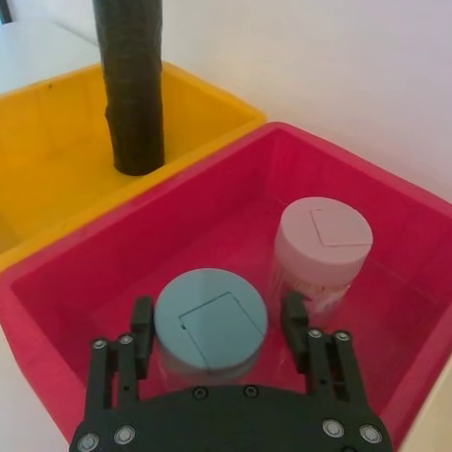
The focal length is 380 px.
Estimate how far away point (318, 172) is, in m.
0.290
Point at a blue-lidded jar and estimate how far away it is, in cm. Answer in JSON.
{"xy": [210, 317], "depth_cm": 16.3}
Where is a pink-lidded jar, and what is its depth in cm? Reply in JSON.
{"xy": [321, 237], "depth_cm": 20.2}
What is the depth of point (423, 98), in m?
0.282
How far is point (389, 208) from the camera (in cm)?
26.1
